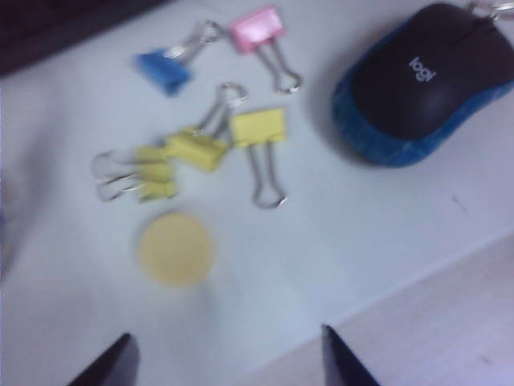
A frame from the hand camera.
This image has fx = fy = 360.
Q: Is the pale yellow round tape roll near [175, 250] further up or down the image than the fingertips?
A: Up.
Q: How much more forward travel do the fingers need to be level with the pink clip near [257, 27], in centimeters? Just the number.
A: 15.5
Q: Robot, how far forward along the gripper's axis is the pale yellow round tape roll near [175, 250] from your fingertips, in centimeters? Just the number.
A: 6.7
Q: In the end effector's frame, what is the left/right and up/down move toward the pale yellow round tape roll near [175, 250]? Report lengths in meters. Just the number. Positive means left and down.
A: 0.031, 0.023
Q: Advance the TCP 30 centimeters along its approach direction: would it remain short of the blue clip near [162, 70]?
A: No.
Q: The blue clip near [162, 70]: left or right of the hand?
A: left
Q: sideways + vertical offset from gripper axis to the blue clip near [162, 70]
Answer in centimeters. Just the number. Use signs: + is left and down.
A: 4.6, -4.2
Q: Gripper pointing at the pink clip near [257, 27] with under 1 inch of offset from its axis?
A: No.
